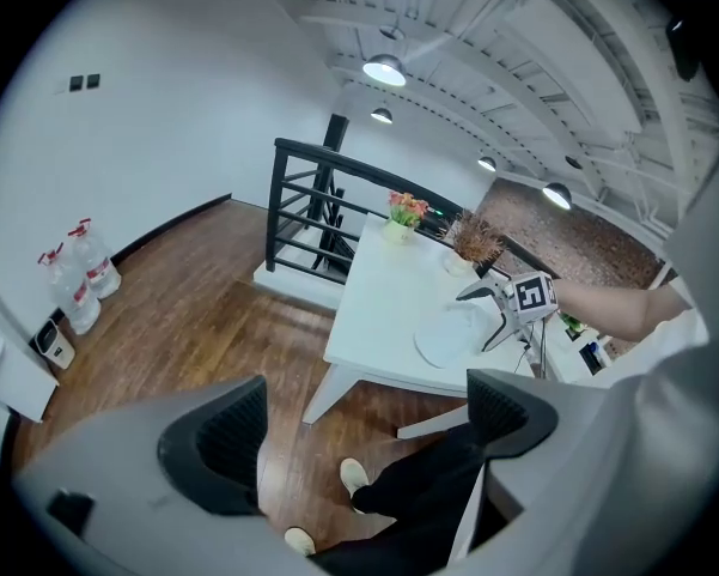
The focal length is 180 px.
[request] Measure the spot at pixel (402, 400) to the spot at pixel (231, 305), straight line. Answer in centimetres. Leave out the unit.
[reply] 134.1
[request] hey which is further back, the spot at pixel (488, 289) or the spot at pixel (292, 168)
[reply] spot at pixel (292, 168)
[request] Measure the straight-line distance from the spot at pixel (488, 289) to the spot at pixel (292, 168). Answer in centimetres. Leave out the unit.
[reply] 423.4
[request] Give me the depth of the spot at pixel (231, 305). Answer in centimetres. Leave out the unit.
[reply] 114.0
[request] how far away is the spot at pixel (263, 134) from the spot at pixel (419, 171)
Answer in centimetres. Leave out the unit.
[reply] 454.2
